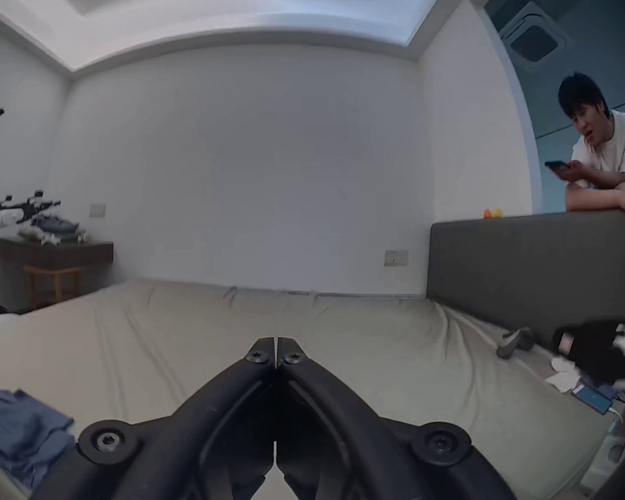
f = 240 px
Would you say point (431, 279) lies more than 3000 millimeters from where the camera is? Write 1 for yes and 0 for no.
0
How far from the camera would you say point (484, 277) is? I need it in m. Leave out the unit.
1.00
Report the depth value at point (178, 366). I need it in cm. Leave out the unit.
55
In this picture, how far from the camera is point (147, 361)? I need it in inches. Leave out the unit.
21
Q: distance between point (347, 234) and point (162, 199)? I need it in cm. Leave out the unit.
125
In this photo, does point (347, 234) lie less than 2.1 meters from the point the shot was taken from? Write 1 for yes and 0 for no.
1
